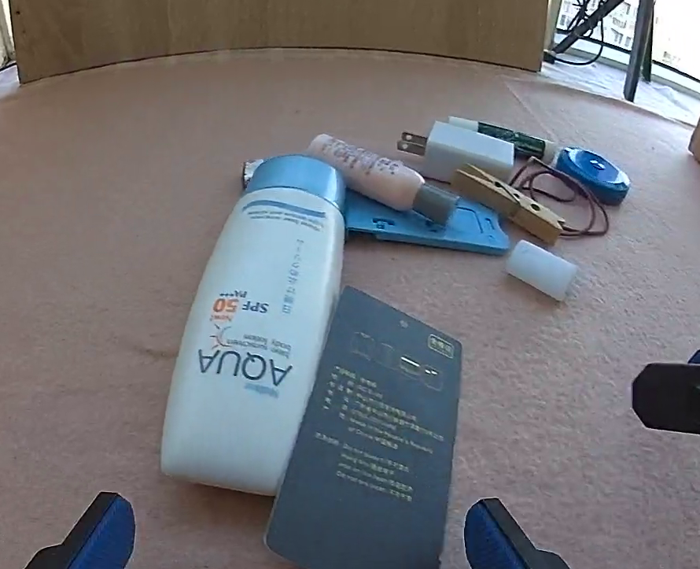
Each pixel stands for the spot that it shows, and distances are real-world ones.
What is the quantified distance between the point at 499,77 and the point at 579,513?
405mm

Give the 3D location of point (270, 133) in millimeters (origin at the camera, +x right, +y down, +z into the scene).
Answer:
(-47, -95, 288)

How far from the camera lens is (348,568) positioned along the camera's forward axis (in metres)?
0.109

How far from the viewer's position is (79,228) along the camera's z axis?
8.39 inches

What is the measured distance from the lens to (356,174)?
0.705 feet

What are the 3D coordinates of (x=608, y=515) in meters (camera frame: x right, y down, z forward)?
(0.088, 0.071, 0.130)

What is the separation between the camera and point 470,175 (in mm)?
236

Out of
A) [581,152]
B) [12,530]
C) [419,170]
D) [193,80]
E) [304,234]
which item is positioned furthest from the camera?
[193,80]

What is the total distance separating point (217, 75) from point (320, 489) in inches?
14.04

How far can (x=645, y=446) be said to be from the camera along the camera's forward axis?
15.0 cm

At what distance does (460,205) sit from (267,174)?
96mm

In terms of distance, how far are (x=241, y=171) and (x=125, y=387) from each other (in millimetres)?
142

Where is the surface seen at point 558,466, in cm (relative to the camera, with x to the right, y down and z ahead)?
(7.1, 5.7, 14.2)

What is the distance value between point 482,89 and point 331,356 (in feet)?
1.085

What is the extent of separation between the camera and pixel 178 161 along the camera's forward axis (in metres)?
0.260

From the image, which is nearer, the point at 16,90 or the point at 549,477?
the point at 549,477

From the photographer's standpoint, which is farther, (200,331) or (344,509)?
(200,331)

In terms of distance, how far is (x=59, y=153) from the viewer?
27.2 centimetres

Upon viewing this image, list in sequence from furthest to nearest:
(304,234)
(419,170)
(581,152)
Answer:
(581,152) > (419,170) > (304,234)

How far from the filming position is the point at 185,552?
0.370 ft

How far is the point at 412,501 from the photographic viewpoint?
0.128 meters

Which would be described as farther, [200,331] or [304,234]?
[304,234]

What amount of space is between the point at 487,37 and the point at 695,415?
0.451 m
